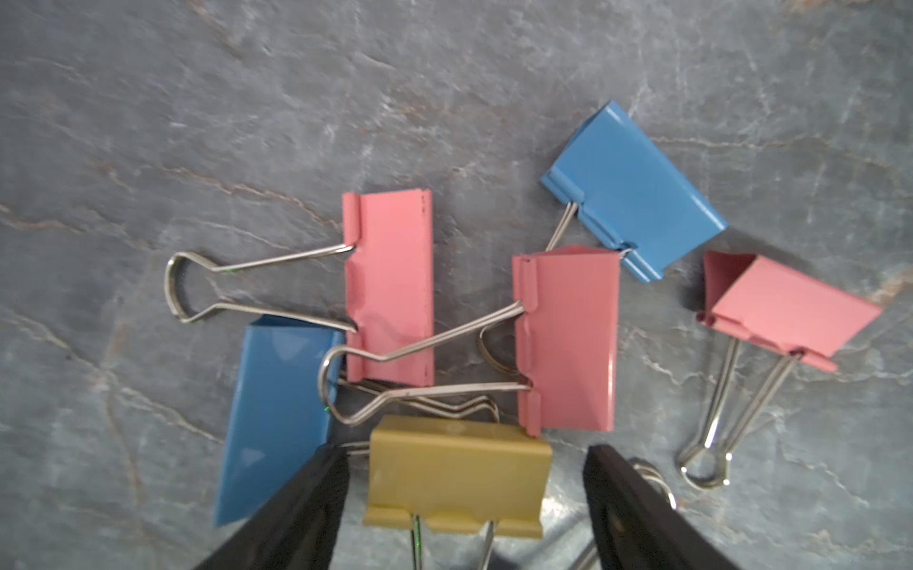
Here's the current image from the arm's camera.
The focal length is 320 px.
Determine the left-right offset of the pink clip at [772, 307] from the fingertips.
A. 0.104 m to the left
B. 0.104 m to the right
B
At what distance from the camera does the pink clip at [772, 307] appear?
A. 0.106 m
B. 0.224 m
C. 0.051 m
A
To aim the TCP right at the pink clip at [772, 307], is that up or down in the image?
A. down
B. up
B
How far is the yellow clip at [461, 473] from my fingertips?
0.004 m
